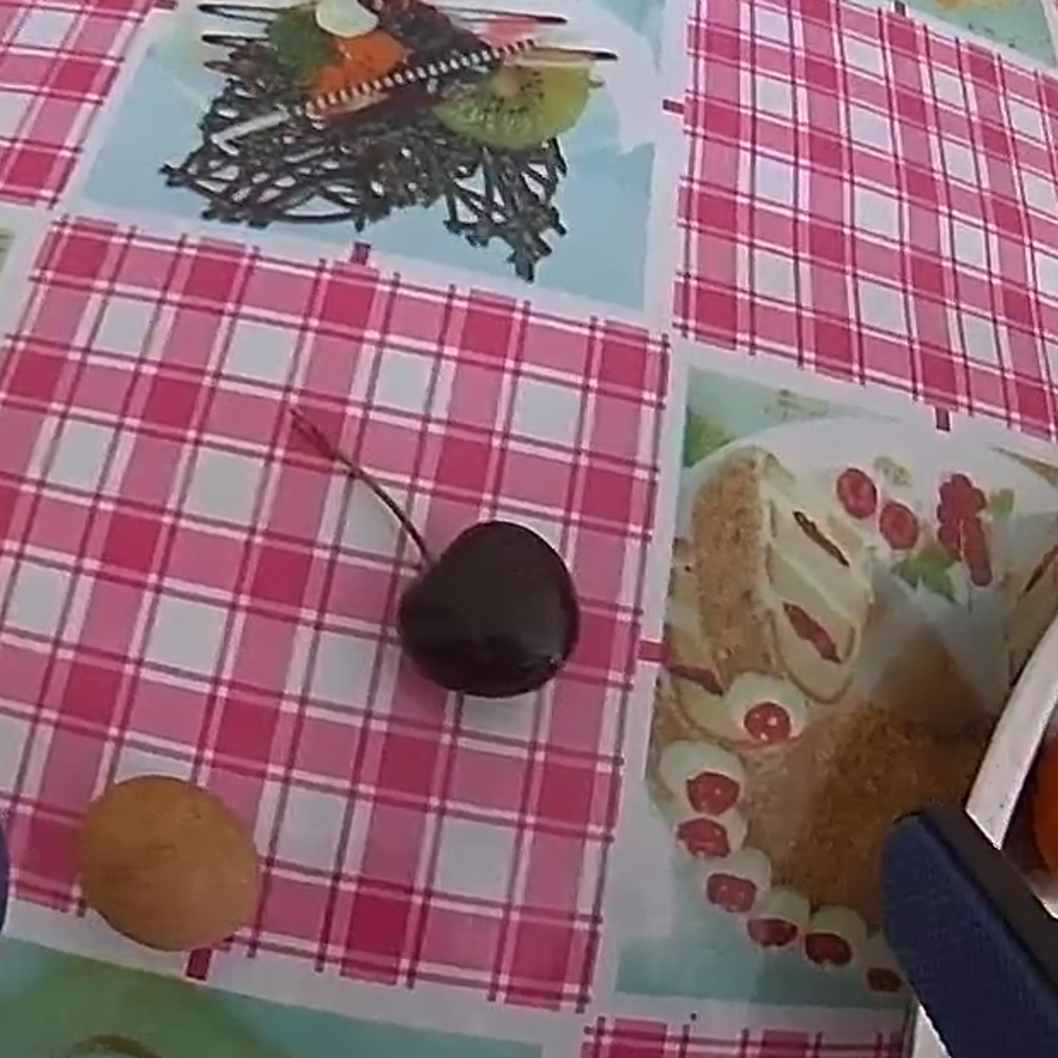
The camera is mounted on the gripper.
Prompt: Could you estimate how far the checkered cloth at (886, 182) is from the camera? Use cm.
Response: 22.5 cm.

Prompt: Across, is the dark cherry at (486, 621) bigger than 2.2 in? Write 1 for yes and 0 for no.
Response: 0

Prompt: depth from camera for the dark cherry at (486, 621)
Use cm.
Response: 15.6 cm.

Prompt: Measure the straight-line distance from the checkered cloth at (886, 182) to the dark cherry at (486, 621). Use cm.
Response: 15.2 cm.

